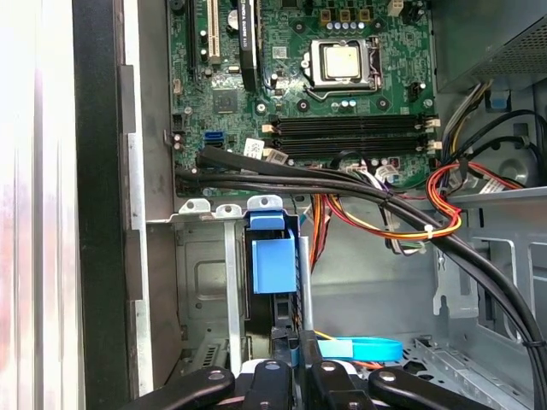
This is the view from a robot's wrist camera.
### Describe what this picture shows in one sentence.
It shows the inside of an open computer case, with a green circuit board at the top, bundled black and coloured cables across the middle, blue plastic parts below, and a black gripper at the bottom edge.

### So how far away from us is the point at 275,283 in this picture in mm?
165 millimetres

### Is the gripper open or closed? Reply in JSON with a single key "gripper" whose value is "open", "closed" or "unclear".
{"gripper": "unclear"}

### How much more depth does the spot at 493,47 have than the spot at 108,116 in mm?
102 millimetres

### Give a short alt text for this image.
Gripper over an open desktop computer case

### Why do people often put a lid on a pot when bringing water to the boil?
The lid traps heat and steam, so the water boils sooner.

